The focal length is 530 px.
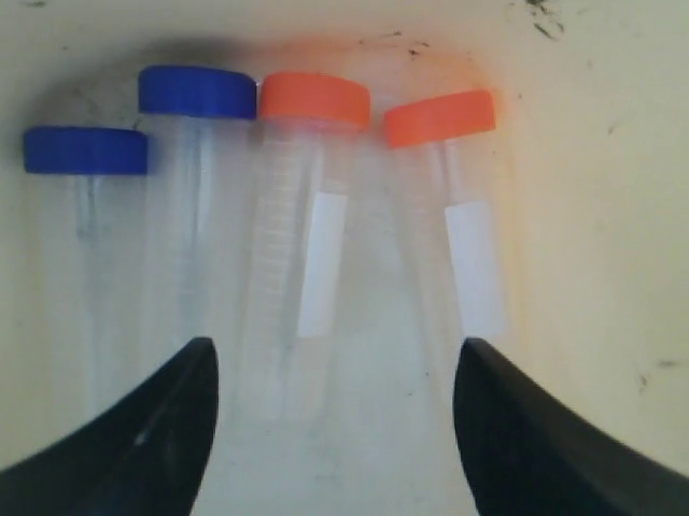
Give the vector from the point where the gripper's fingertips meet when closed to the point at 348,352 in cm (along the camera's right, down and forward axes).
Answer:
(0.2, 1.0, 6.9)

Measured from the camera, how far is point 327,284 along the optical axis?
0.186 meters

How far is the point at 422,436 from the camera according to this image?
194mm

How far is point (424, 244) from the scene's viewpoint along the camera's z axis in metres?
0.187

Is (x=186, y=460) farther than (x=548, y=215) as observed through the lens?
No

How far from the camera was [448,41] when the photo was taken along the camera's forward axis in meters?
0.155

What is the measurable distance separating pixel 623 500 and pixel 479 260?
12.8 centimetres

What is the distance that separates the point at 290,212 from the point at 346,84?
0.048 m

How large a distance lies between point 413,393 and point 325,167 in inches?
3.45

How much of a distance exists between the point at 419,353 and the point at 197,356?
0.347ft

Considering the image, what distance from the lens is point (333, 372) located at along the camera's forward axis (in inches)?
7.47

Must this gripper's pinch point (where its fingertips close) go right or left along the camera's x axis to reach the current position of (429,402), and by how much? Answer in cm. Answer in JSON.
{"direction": "right", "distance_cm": 3.2}

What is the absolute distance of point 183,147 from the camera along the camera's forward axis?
17.7 centimetres

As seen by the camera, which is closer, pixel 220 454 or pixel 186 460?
pixel 186 460

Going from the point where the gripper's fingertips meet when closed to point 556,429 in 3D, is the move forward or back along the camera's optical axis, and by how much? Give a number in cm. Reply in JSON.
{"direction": "back", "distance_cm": 3.8}

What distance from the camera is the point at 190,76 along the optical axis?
0.148 metres

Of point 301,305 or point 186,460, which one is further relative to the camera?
point 301,305

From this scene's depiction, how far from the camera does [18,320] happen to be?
0.165 metres

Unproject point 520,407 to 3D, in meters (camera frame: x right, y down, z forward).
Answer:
(0.029, 0.029, 0.089)

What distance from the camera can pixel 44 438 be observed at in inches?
6.98

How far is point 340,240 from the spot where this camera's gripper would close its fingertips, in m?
0.072

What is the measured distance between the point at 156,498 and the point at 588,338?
0.167m

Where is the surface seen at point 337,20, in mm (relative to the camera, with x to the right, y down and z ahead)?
(-2, -58, 144)

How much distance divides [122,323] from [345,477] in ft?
0.316

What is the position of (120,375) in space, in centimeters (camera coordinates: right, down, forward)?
(-7.6, 4.8, 18.3)
